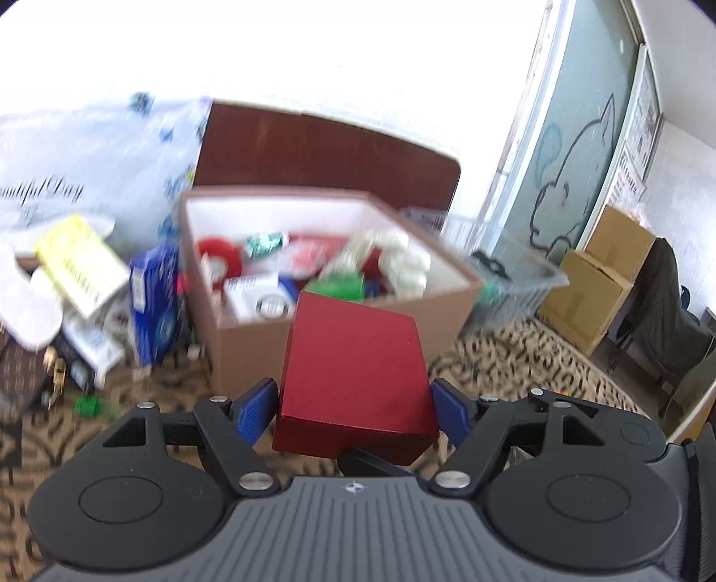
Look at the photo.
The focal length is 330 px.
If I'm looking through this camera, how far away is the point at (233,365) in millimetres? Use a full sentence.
Relative to the camera, the point at (233,365) sits at a depth of 234 millimetres.
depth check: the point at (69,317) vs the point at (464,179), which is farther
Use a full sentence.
When the point at (69,317) and the point at (464,179) are compared by camera distance, the farther is the point at (464,179).
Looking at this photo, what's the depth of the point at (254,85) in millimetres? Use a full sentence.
The distance from the camera to the point at (254,85) comes out to 375 millimetres.
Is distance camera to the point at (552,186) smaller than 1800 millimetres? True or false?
True.
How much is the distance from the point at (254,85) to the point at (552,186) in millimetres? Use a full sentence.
The point at (254,85) and the point at (552,186) are 973 millimetres apart.
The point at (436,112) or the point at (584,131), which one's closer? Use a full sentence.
In the depth comparison of the point at (584,131) and the point at (436,112), the closer one is the point at (436,112).
